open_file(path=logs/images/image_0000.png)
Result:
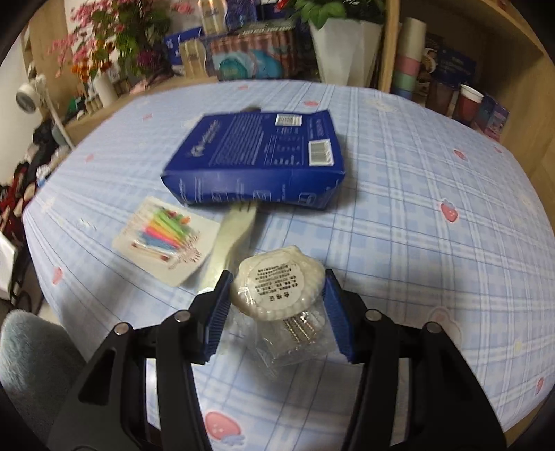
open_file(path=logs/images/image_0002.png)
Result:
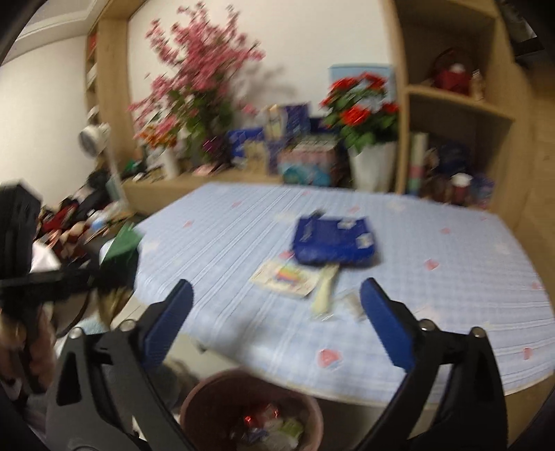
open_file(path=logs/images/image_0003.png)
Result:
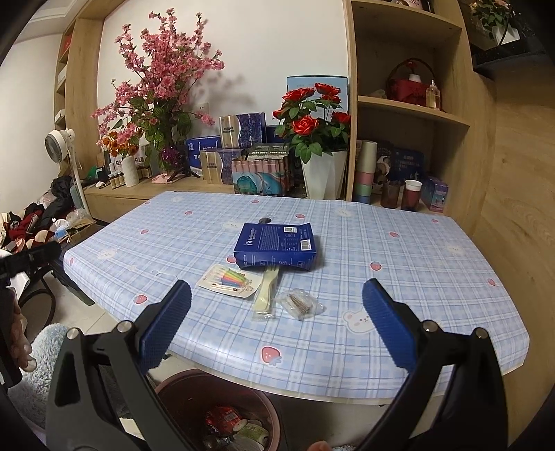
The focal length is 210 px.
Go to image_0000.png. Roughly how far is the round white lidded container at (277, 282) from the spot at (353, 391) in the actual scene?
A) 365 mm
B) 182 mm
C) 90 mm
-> C)
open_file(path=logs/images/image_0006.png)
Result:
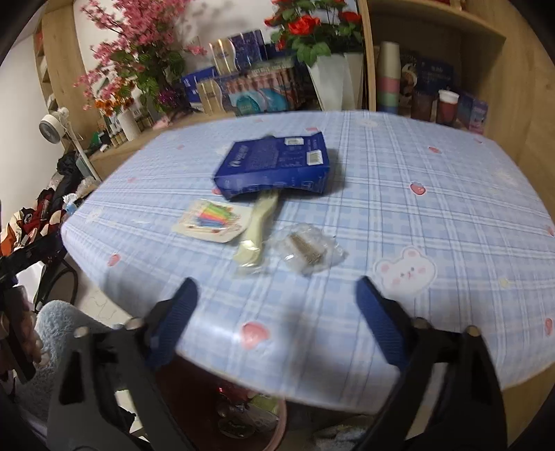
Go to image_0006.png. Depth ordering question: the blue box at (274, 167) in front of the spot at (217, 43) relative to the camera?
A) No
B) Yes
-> B)
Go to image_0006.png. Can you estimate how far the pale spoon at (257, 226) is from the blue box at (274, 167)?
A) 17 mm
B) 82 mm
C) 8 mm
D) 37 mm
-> B)
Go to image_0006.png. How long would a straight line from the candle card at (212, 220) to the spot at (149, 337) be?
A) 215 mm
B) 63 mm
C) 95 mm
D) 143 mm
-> A)
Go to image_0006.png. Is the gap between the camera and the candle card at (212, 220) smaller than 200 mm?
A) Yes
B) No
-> B)
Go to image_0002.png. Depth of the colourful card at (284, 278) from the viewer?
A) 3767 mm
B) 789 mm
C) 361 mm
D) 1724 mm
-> C)
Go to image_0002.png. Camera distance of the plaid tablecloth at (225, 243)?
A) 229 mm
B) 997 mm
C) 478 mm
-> C)
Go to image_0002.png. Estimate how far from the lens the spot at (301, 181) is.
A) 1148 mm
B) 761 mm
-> B)
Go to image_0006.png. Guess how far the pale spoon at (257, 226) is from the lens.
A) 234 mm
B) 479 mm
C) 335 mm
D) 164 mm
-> A)
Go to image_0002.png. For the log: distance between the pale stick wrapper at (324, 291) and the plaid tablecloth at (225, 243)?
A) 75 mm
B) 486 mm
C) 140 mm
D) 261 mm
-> D)
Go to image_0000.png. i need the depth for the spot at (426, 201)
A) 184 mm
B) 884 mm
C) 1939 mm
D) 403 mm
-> A)
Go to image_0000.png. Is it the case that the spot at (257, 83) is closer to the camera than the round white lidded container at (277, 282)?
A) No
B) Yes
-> A)
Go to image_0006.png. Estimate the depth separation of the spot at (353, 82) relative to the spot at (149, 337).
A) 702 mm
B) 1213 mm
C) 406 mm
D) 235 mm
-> C)
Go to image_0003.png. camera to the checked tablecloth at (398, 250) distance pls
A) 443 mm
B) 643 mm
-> A)
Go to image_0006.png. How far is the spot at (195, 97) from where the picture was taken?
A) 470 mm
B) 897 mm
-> B)
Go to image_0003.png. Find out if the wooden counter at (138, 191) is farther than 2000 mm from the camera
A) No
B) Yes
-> A)
